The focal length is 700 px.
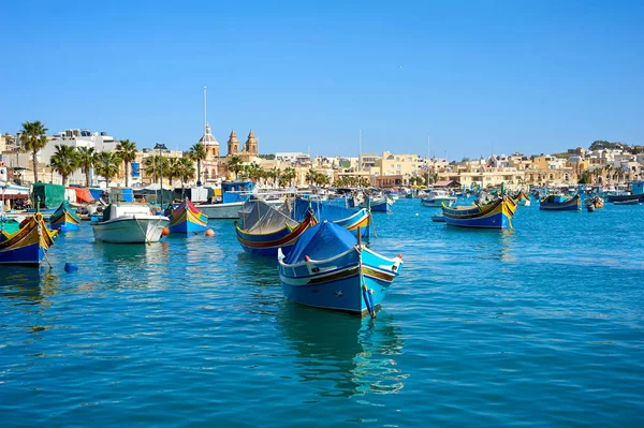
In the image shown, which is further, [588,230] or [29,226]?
[588,230]

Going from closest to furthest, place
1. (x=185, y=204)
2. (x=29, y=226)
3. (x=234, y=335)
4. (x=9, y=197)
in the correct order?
1. (x=234, y=335)
2. (x=29, y=226)
3. (x=185, y=204)
4. (x=9, y=197)

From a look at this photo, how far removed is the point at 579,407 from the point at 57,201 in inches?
2923

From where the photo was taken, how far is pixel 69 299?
24.9m

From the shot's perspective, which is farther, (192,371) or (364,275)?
(364,275)

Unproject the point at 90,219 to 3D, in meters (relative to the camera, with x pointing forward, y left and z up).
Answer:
(73.56, 24.32, -0.56)

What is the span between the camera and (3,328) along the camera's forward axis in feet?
65.6

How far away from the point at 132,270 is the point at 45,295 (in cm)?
757

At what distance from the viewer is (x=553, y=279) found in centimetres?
2930

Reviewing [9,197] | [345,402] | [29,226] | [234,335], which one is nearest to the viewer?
[345,402]

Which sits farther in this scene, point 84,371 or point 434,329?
point 434,329

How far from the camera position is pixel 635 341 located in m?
17.7

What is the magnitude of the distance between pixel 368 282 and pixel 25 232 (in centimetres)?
2007

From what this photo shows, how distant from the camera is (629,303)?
23391 millimetres

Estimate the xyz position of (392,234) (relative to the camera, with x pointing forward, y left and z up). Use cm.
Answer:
(5825, -585, -170)

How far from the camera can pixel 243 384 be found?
14.3 metres

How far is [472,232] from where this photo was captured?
193ft

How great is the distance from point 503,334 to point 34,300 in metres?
16.1

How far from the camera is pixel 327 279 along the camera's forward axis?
2053 centimetres

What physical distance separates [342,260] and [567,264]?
1894 cm

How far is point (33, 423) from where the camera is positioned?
40.5 feet

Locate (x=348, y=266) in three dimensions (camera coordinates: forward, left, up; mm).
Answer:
(19703, -741, -1481)

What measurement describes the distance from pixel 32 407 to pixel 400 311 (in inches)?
464
